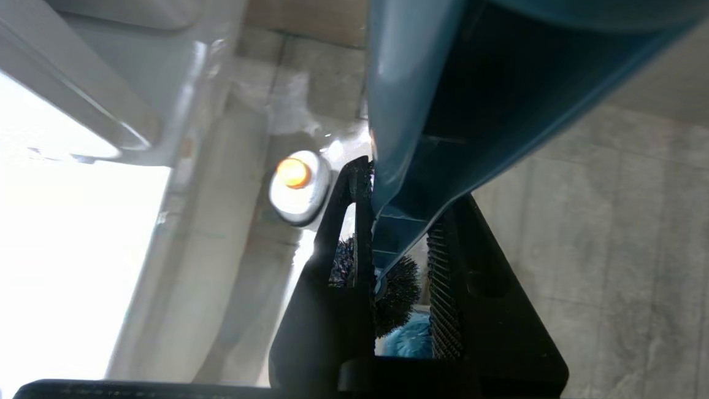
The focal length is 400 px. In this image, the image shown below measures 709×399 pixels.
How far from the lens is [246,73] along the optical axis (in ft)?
2.28

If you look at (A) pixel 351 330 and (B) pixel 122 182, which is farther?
(B) pixel 122 182

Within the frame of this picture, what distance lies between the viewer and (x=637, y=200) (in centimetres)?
64.1

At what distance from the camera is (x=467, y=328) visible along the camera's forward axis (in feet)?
0.25

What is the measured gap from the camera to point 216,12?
267 mm

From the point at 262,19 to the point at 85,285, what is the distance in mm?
568

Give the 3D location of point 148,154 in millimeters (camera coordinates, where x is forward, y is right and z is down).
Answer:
(249, -129, -29)

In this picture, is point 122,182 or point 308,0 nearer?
point 122,182

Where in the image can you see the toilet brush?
(419, 93)

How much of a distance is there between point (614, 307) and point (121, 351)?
67.2 centimetres

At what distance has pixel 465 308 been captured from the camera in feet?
0.26

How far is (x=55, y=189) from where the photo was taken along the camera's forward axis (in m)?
0.25

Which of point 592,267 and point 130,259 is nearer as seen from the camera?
point 130,259

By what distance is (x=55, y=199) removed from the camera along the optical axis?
24.6cm

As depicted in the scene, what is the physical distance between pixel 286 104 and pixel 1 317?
51.8 cm

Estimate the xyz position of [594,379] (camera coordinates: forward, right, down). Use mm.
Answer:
(599, 369, 277)

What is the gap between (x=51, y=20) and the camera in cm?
14.9

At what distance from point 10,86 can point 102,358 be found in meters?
0.17
